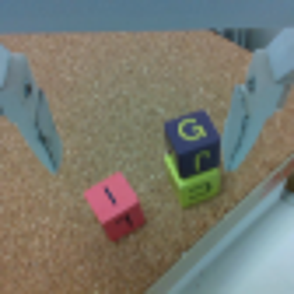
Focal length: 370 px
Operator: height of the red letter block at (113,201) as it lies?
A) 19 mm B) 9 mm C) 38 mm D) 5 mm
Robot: C)
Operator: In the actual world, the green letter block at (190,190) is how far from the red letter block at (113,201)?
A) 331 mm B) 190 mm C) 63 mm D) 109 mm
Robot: C)
